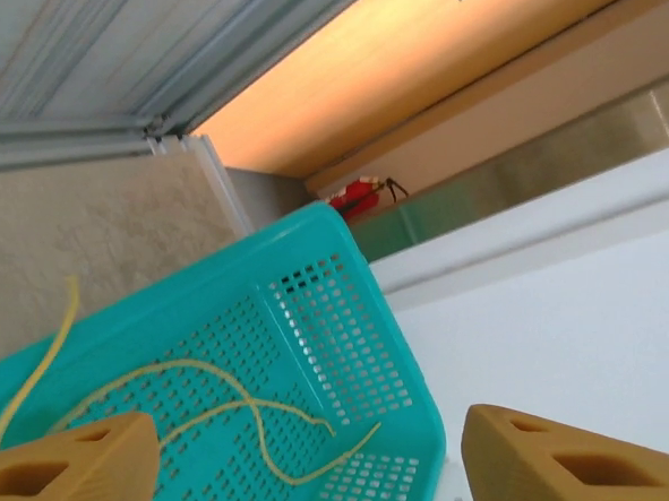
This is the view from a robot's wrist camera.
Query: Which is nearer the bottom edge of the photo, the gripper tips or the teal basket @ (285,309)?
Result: The gripper tips are closer to the bottom edge than the teal basket @ (285,309).
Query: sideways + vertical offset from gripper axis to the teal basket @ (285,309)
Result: It's 1.9 centimeters to the left and 15.7 centimeters down.
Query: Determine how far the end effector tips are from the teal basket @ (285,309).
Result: It measures 34.4 centimeters.
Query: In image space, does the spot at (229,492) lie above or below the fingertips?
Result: In the frame, the spot at (229,492) is below the fingertips.
